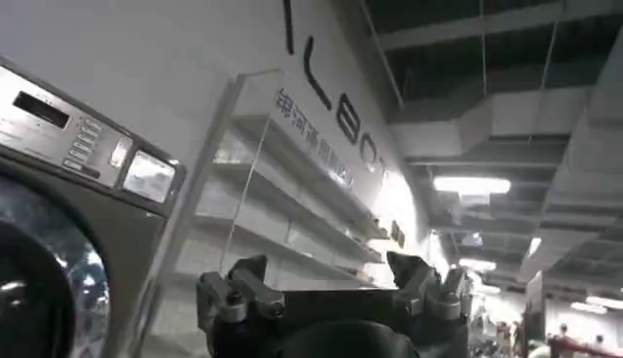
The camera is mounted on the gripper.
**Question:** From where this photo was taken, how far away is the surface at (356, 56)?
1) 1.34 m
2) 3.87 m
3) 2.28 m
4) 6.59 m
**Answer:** 2)

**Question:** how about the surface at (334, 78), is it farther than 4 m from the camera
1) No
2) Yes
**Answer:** 1)

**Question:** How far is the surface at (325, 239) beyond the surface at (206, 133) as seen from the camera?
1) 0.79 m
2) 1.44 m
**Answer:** 2)

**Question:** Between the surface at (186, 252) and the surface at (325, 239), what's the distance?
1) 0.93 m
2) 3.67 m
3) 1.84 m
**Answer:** 3)

